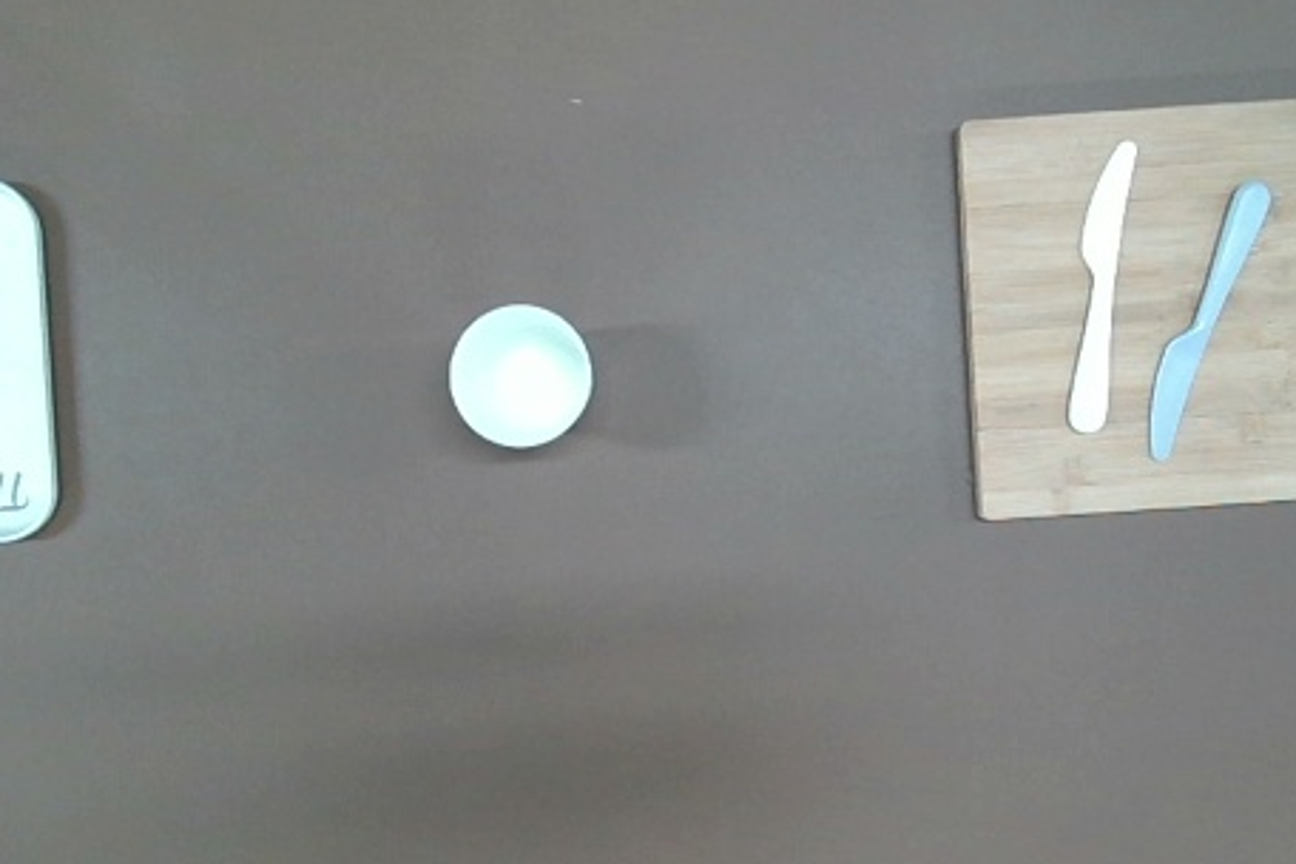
Q: Not the length, the width: how wide is the white cup? Tell me briefly.
A: Looks like 7.7 cm.
Q: How far is the white cup from me, looking through this camera? Tell me briefly.
A: Its depth is about 60.2 cm.
